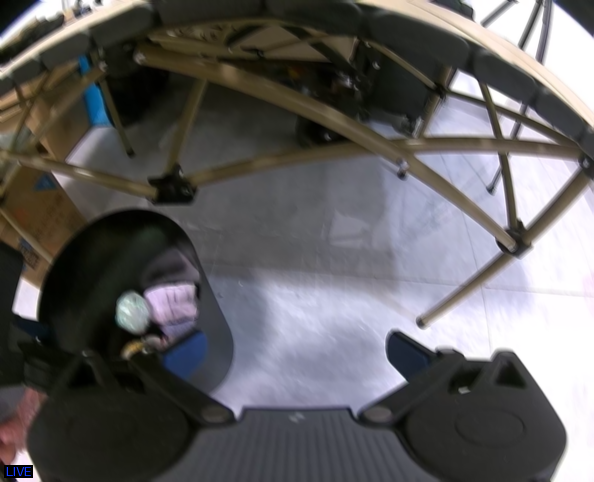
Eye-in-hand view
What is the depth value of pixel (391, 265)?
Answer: 58.4 cm
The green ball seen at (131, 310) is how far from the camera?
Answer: 38.1 cm
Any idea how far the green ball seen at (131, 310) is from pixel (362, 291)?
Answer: 43.4 cm
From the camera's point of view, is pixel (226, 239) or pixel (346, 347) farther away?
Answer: pixel (226, 239)
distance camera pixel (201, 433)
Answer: 4.7 cm
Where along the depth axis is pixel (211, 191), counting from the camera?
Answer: 64.2 cm
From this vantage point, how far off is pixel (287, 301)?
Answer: 52.9 cm
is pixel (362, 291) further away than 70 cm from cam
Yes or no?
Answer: no
